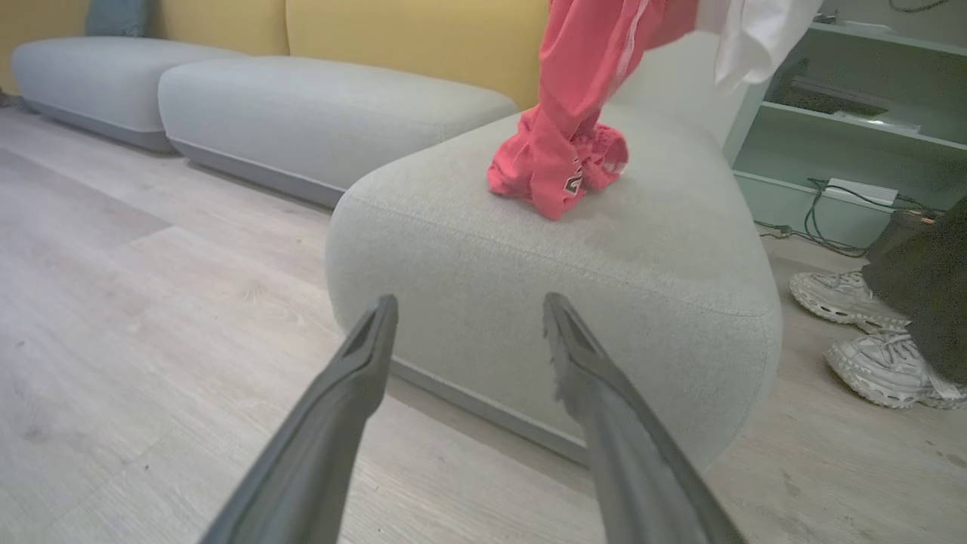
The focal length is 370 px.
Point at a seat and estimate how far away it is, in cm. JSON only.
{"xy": [604, 258], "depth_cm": 39.7}
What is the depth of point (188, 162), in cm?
143.2
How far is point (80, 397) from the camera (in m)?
0.572
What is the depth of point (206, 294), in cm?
81.3
